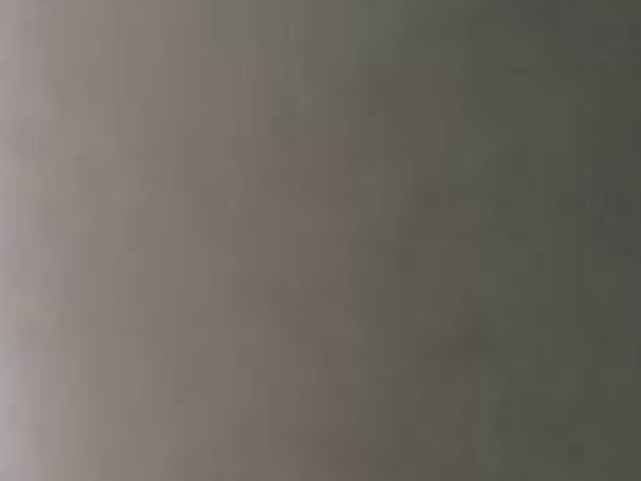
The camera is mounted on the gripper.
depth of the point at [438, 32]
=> 4.7 cm
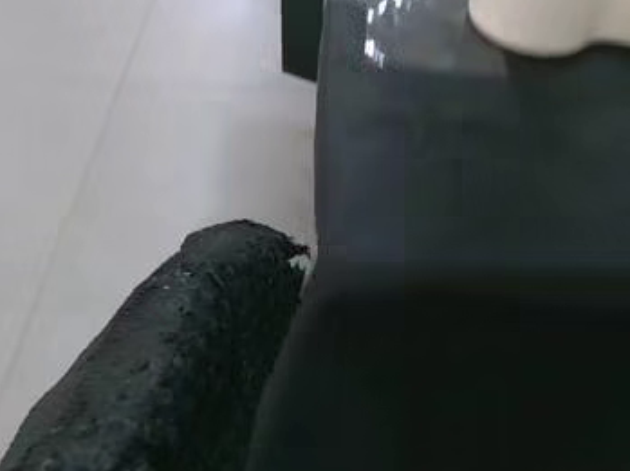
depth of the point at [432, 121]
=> 26.0 cm
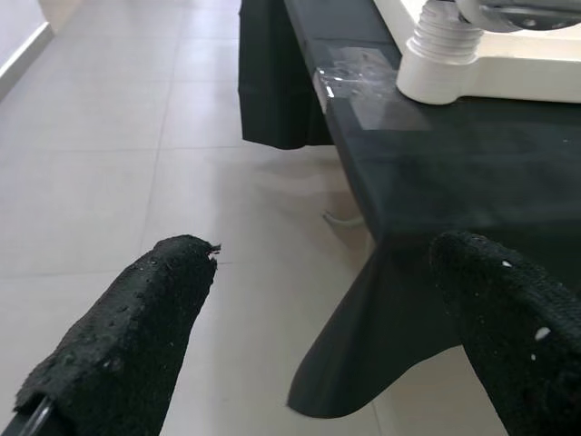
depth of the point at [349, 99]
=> 30.7 cm
